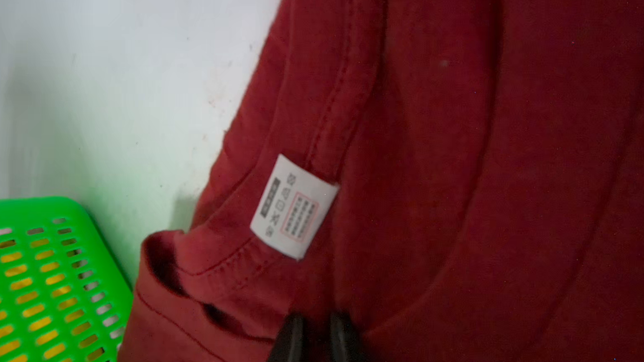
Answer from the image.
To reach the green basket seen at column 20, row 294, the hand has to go left.
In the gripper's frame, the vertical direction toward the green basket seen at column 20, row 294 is down.
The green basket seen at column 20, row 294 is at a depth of 0.151 metres.
